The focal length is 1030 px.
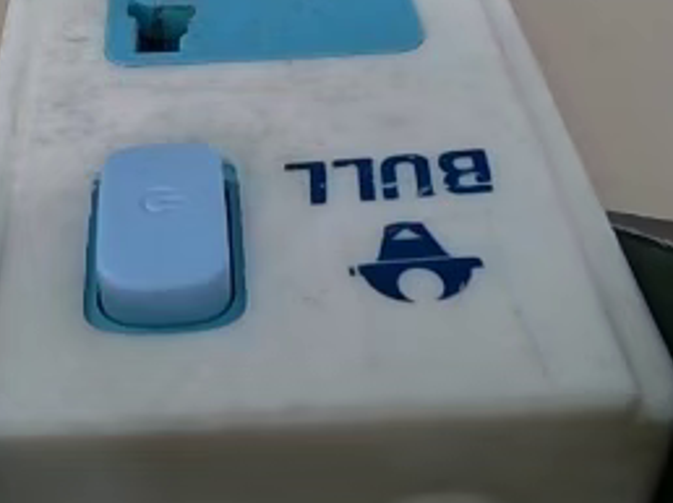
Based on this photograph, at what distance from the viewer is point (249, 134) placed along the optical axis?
9.2 cm

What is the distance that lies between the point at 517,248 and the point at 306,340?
0.019 meters

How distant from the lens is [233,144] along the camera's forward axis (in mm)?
90

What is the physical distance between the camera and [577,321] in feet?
0.257

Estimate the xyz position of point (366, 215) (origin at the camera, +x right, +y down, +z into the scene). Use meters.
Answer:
(0.002, -0.003, 0.085)

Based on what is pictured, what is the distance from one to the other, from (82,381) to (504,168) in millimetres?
40

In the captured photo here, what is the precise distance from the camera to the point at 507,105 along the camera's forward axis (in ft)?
0.314

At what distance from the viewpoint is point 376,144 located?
9.1cm

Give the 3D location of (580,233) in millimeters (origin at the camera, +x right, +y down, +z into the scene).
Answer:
(19, -2, 85)

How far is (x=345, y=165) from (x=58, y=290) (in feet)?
0.088

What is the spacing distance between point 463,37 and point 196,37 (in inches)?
1.05

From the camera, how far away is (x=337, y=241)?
0.083 m

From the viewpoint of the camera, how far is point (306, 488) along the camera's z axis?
76mm

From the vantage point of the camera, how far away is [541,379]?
0.246 ft

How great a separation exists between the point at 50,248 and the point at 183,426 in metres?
0.019

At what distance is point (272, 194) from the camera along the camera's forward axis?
0.282 feet

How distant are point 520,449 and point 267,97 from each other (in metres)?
0.039

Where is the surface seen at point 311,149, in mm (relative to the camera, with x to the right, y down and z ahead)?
(-2, -9, 91)
